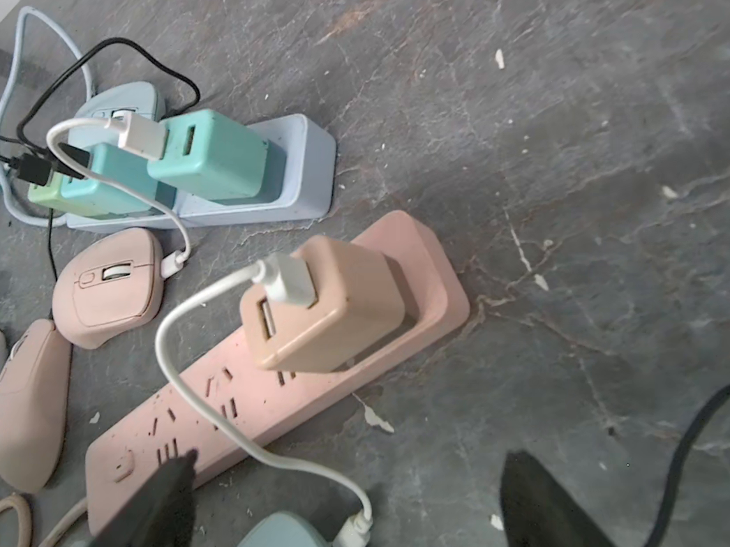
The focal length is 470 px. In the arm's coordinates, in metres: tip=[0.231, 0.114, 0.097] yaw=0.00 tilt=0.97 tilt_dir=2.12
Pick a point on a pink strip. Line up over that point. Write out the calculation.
Pink strip: pixel (426, 294)
Spot straight below the gripper: (509, 435)
Gap right in the picture ≈ -0.015 m
Gap up in the picture ≈ 0.044 m
Picture right, in the arm's axes = (cos(yaw), sin(yaw)) = (cos(0.00), sin(0.00)) = (1.000, 0.000)
Picture up, in the arm's axes = (-sin(yaw), cos(yaw)) = (0.000, 1.000)
Move = gap right × picture right + gap up × picture up = -0.015 × (1.000, 0.000) + 0.044 × (0.000, 1.000) = (-0.015, 0.044) m
Target = tip + move = (0.231, 0.114) + (-0.015, 0.044) = (0.216, 0.158) m
Length of the move = √((-0.015)² + 0.044²) = 0.046 m
Lined up to begin with (within 0.02 m)? 0.046 ≥ 0.02, so no
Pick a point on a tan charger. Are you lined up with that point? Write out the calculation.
Tan charger: pixel (324, 302)
Spot straight below the gripper: (509, 435)
Gap right in the picture ≈ -0.023 m
Gap up in the picture ≈ 0.037 m
Picture right, in the arm's axes = (cos(yaw), sin(yaw)) = (cos(0.00), sin(0.00)) = (1.000, 0.000)
Picture up, in the arm's axes = (-sin(yaw), cos(yaw)) = (0.000, 1.000)
Move = gap right × picture right + gap up × picture up = -0.023 × (1.000, 0.000) + 0.037 × (0.000, 1.000) = (-0.023, 0.037) m
Target = tip + move = (0.231, 0.114) + (-0.023, 0.037) = (0.208, 0.151) m
Length of the move = √((-0.023)² + 0.037²) = 0.044 m
Lined up (within 0.02 m)? 0.044 ≥ 0.02, so no
